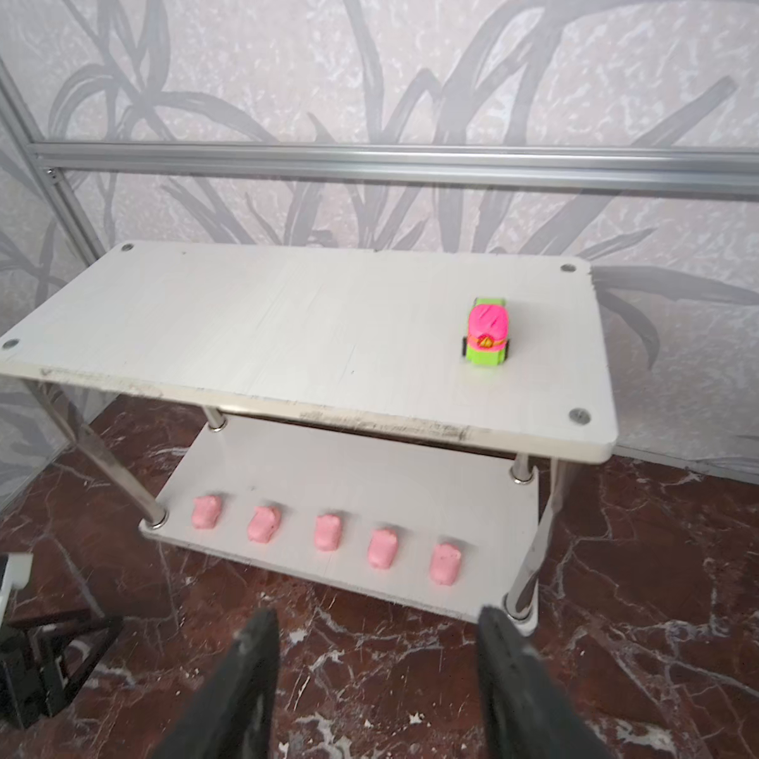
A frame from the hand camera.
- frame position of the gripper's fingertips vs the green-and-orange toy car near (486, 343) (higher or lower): lower
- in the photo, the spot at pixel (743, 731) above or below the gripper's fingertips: below
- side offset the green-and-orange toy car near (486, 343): right by 7.8 cm
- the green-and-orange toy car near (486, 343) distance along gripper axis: 19.5 cm
